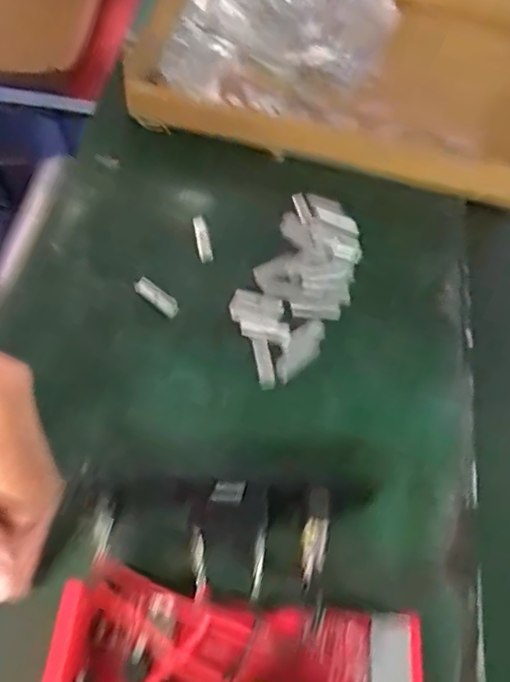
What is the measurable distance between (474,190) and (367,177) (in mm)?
78

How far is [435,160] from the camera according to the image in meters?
0.400

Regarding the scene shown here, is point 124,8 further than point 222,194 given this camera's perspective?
Yes

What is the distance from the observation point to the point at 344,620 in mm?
246

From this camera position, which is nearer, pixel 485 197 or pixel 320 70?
pixel 485 197

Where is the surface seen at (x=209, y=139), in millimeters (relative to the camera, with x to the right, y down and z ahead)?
(-35, -153, 417)

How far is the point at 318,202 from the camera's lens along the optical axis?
0.384 metres

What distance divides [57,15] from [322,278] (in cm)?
70.5

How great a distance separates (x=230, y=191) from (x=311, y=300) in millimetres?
122

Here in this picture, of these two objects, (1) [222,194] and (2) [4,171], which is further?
(2) [4,171]

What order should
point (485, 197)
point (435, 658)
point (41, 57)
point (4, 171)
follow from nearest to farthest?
point (435, 658), point (485, 197), point (4, 171), point (41, 57)

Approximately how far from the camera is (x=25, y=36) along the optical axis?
0.823 metres

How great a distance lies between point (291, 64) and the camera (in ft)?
1.450

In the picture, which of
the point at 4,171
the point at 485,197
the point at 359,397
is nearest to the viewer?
the point at 359,397

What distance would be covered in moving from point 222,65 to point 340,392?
30.1cm

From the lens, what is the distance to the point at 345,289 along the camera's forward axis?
0.357 m

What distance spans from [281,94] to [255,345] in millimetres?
223

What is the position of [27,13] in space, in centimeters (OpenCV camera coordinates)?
(-33.5, -48.2, 80.6)

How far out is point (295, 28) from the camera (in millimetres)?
404

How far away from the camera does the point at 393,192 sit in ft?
1.330

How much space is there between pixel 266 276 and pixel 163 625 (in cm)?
20.8

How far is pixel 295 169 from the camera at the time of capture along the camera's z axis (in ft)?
1.366

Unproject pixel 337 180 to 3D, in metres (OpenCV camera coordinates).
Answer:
(0.062, -0.120, 0.411)
